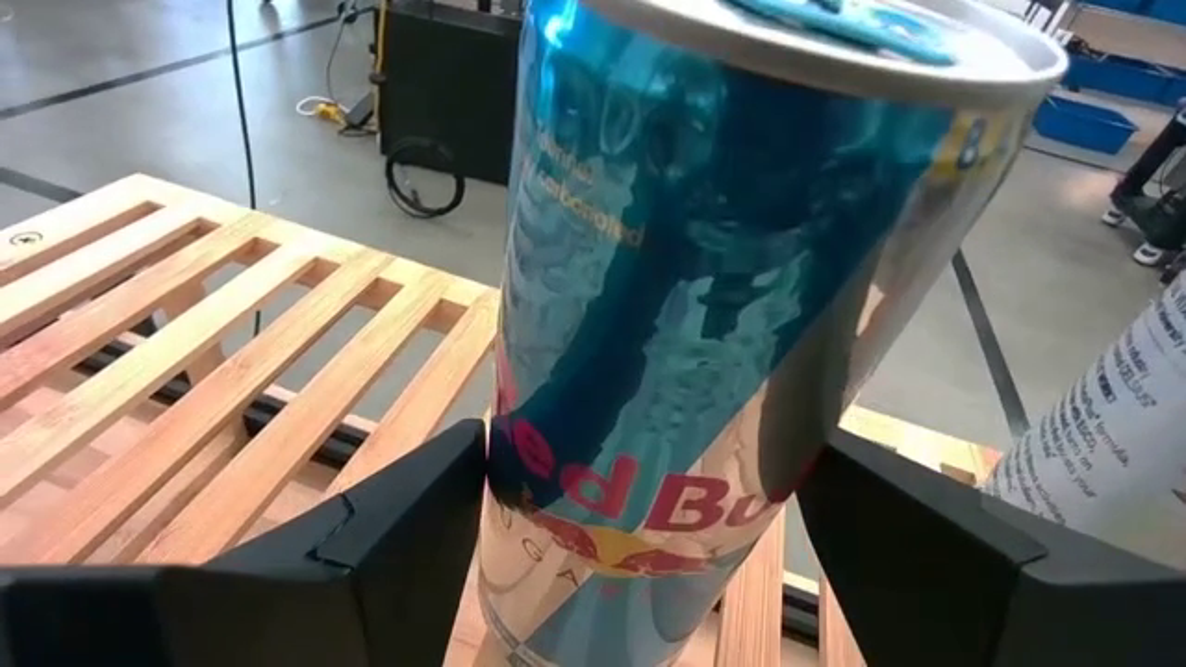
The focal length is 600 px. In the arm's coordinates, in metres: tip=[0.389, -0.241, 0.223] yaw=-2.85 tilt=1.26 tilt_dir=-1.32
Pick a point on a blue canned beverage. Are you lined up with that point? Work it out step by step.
Blue canned beverage: at (768, 141)
Spot straight below the gripper: (600, 607)
Offset right in the picture ≈ -0.002 m
Offset up in the picture ≈ -0.021 m, after correcting for the viewing angle (in raw pixels, the point is above the landing spot)
Picture right, in the arm's axes = (cos(yaw), sin(yaw)) = (cos(-2.85), sin(-2.85)) = (-0.958, -0.287)
Picture up, in the arm's axes = (-sin(yaw), cos(yaw)) = (0.287, -0.958)
Move = offset right × picture right + offset up × picture up = -0.002 × (-0.958, -0.287) + (-0.021) × (0.287, -0.958) = (-0.004, 0.021) m
Goal = tip + move = (0.389, -0.241) + (-0.004, 0.021) = (0.385, -0.220) m
Distance to move = √((-0.004)² + 0.021²) = 0.021 m
Lined up (within 0.02 m)? 0.021 ≥ 0.02, so no
